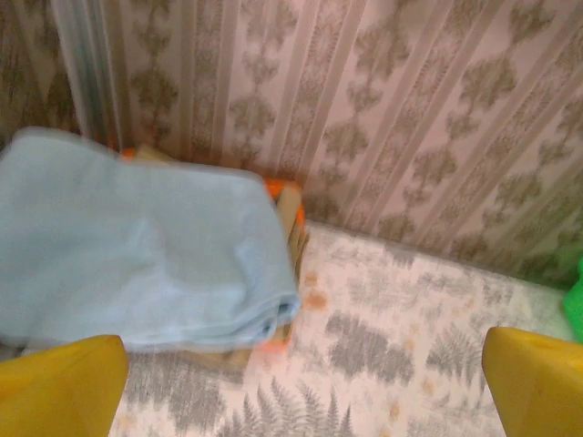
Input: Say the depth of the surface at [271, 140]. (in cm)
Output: It's 53.2 cm away.
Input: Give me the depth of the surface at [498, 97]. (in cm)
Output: Somewhere near 44.7 cm.
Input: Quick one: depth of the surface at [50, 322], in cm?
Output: The surface at [50, 322] sits about 33.9 cm away.
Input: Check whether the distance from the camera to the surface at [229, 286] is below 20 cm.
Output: No
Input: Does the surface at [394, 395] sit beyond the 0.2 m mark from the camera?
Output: Yes
